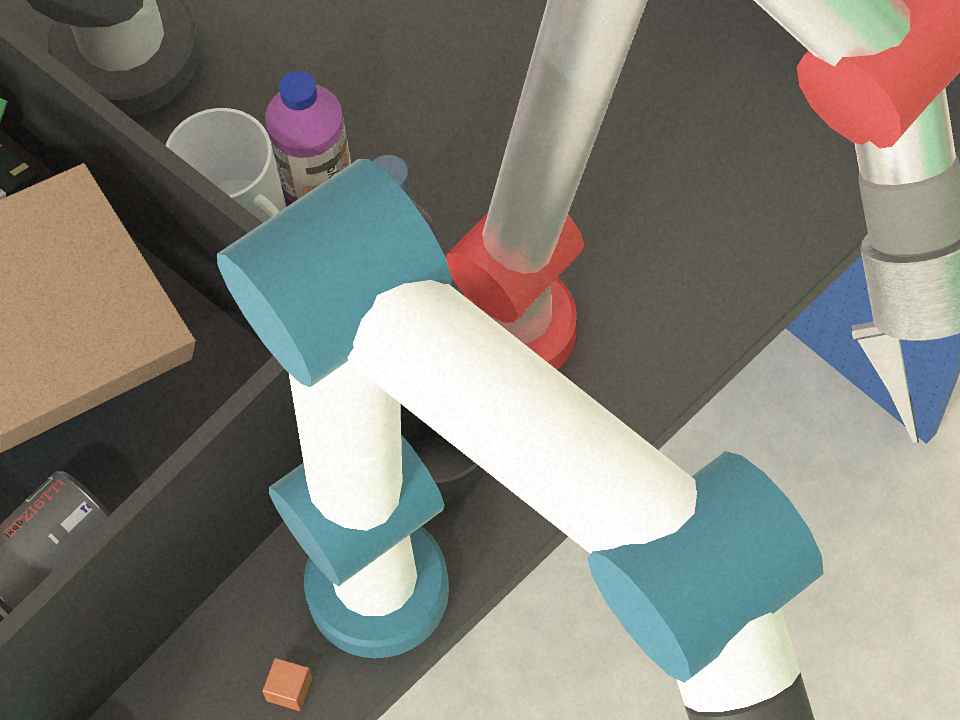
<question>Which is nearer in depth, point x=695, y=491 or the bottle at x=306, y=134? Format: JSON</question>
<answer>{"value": "point x=695, y=491"}</answer>
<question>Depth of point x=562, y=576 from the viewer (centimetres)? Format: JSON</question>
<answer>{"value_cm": 257}</answer>
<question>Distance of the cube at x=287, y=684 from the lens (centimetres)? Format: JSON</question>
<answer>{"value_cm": 159}</answer>
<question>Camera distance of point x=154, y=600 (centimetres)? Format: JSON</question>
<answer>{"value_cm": 158}</answer>
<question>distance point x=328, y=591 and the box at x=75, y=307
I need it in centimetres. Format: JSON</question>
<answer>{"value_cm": 29}</answer>
